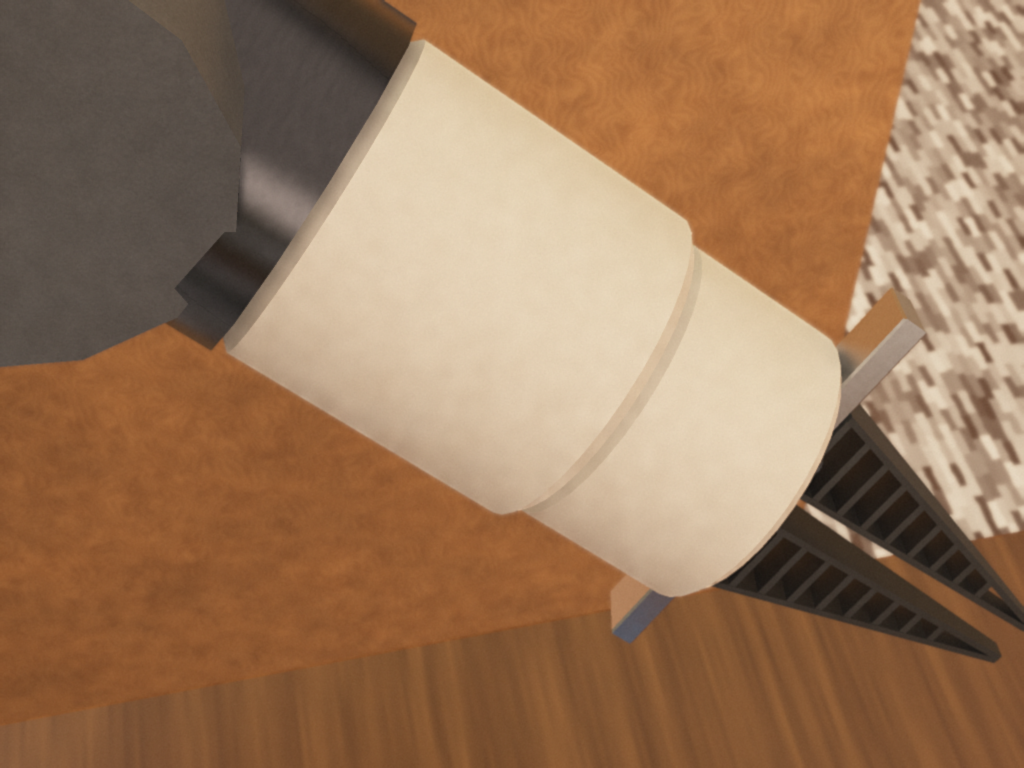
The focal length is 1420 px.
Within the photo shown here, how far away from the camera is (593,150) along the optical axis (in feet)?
2.405

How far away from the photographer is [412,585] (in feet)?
3.324

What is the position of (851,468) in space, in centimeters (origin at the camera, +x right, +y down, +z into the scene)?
(7.3, 1.8, 30.7)

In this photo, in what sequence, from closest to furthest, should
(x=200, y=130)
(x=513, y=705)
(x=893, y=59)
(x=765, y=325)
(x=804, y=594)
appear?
(x=200, y=130) → (x=765, y=325) → (x=804, y=594) → (x=513, y=705) → (x=893, y=59)

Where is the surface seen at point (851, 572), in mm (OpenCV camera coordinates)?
(74, 41, 310)

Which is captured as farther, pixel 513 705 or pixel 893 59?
pixel 893 59

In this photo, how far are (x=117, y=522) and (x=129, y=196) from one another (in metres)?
0.690

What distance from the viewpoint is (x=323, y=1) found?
25.1cm

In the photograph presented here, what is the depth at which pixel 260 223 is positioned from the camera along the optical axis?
0.244 metres

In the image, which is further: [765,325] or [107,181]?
[765,325]

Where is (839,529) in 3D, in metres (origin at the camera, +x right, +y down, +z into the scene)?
(0.332, 0.147, 1.443)

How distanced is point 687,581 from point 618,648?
16.3cm

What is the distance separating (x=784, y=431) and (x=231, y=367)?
1.875ft

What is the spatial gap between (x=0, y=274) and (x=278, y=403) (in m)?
0.591

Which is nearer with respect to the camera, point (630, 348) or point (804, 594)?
point (630, 348)

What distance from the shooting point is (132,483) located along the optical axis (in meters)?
0.865

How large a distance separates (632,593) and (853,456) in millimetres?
60

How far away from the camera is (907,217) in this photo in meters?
1.727

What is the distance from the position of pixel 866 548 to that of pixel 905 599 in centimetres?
115.0

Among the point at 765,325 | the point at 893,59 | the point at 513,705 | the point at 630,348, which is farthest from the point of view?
the point at 893,59

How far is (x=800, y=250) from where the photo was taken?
823mm

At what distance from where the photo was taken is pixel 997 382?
1.559 metres

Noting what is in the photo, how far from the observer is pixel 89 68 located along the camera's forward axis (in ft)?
0.707
